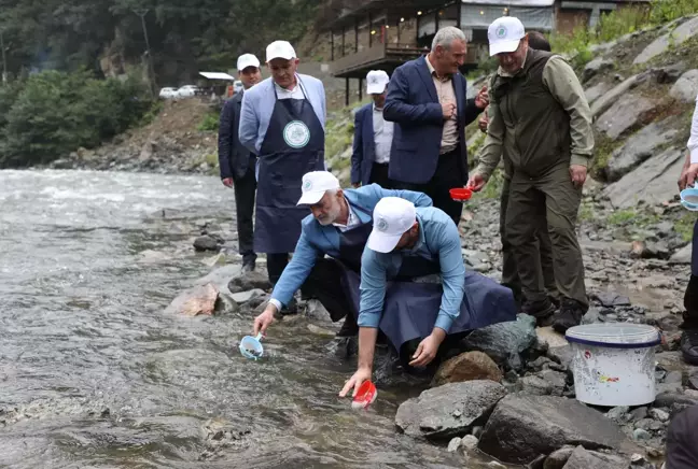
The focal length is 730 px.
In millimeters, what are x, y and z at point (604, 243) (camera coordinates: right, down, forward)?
(2619, 94, 7508)

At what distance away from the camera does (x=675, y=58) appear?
10602mm

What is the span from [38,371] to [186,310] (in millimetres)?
1495

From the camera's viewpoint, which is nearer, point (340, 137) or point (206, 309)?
point (206, 309)

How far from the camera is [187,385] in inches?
162

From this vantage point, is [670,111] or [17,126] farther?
[17,126]

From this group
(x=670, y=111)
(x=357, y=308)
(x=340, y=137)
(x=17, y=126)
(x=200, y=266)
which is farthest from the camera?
(x=17, y=126)

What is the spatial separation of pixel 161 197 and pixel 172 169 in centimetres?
1445

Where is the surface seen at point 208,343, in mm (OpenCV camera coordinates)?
(-944, 734, 4926)

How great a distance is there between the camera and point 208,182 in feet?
79.6

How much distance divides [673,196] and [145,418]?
6564 millimetres

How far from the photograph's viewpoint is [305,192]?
3.79 m

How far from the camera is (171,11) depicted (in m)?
55.7

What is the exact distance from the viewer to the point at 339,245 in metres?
4.09

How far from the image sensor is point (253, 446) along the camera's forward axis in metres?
3.29

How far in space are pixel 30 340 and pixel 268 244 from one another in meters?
1.76

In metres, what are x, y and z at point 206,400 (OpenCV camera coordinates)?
(-0.76, 0.88, 3.89)

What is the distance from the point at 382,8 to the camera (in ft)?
112

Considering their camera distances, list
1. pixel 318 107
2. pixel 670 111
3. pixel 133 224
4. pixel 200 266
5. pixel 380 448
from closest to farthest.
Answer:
pixel 380 448 → pixel 318 107 → pixel 200 266 → pixel 670 111 → pixel 133 224

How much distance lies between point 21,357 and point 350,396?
7.27ft

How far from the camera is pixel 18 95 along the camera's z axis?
4959 cm

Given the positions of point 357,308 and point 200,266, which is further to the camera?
point 200,266

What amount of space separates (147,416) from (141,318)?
213 centimetres
